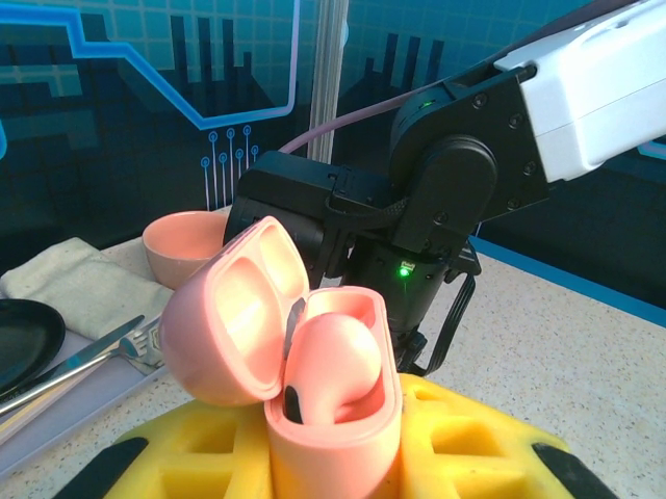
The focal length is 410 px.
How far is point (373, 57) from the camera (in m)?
0.739
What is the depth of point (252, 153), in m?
0.738
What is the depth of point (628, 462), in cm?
36.1
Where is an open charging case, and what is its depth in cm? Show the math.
Pixel: (224, 322)
Edge pixels: (208, 263), (393, 461)
Apparent size = sqrt((393 - 208)^2 + (461 - 263)^2) = 271 px
Real size: about 4.3 cm
Depth = focal length * real size / apparent size = 410 * 4.3 / 271 = 6.5 cm
